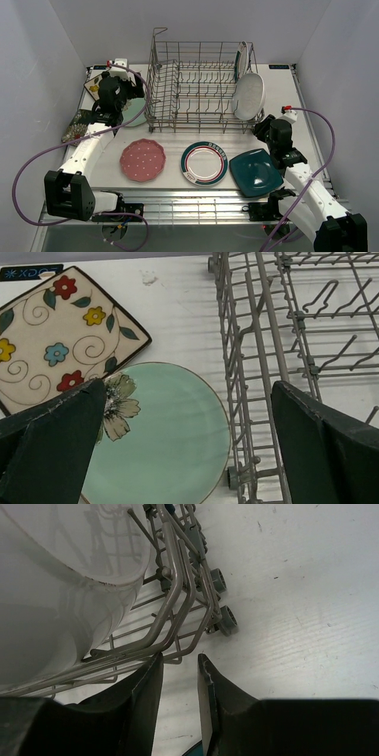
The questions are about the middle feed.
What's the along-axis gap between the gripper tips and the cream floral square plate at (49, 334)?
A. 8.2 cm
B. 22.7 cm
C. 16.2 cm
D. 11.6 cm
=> B
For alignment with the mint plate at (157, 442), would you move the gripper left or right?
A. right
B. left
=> B
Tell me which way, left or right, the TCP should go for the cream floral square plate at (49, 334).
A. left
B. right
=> A
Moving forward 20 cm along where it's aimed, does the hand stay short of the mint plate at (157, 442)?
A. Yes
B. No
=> B
